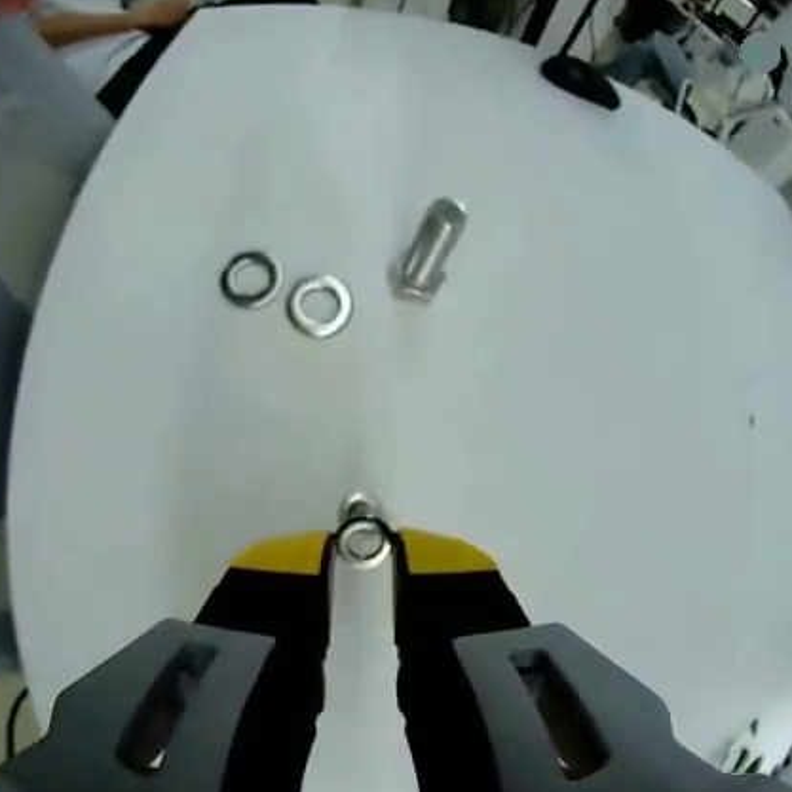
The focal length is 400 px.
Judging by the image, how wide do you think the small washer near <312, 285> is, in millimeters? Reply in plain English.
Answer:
In reality, the small washer near <312, 285> is 35 millimeters wide.
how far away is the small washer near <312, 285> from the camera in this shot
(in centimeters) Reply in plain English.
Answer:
The distance from the camera to the small washer near <312, 285> is 22.1 centimeters.
